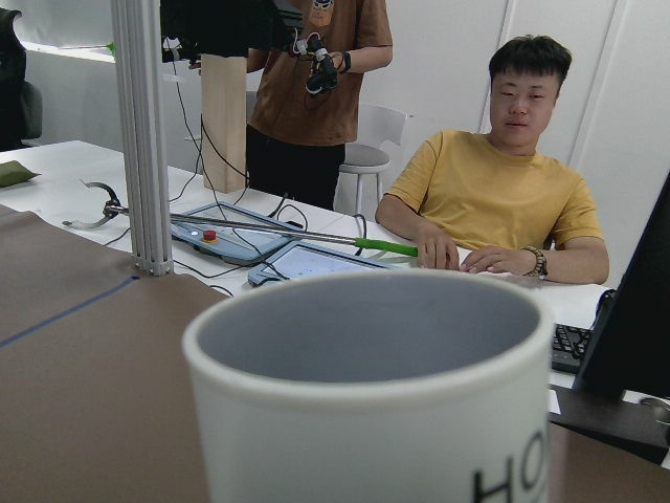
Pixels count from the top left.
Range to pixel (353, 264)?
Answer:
The distance between the lens and pixel (353, 264) is 3.5 ft.
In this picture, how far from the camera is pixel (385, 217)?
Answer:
The distance between the camera and pixel (385, 217) comes out to 4.4 ft.
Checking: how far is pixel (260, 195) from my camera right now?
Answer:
Looking through the camera, pixel (260, 195) is about 4.9 ft away.
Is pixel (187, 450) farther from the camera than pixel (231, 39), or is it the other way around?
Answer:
Of pixel (187, 450) and pixel (231, 39), the one sitting further away is pixel (231, 39).
